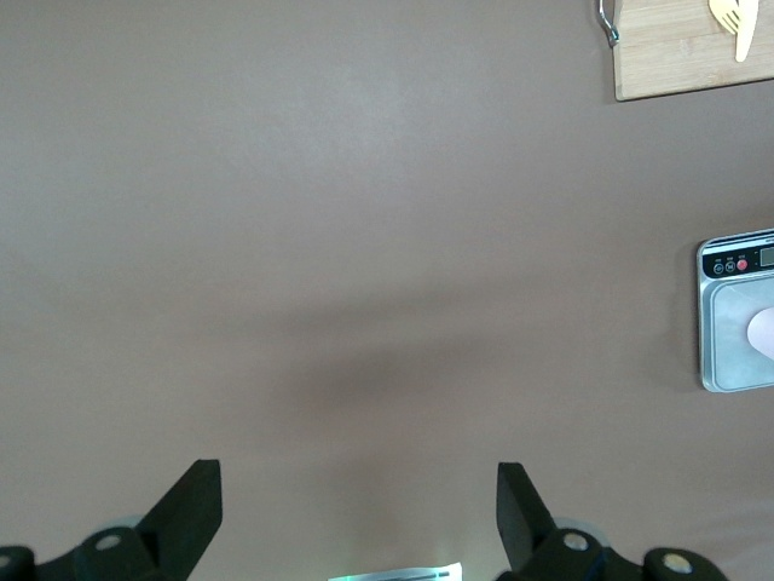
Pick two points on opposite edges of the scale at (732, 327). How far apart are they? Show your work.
True span: about 19.8 cm
Opposite edges: (734, 235), (734, 391)
Span in pixels = 391 - 235 = 156 px
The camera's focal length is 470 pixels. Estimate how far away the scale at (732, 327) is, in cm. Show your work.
Depth = focal length * true span / span in pixels = 470 * 19.8 / 156 = 59.7 cm
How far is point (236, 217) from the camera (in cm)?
56.0
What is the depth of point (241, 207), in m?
0.558
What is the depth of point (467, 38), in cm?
52.6
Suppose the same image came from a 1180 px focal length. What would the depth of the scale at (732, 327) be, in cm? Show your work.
Depth = focal length * true span / span in pixels = 1180 * 19.8 / 156 = 149.8 cm
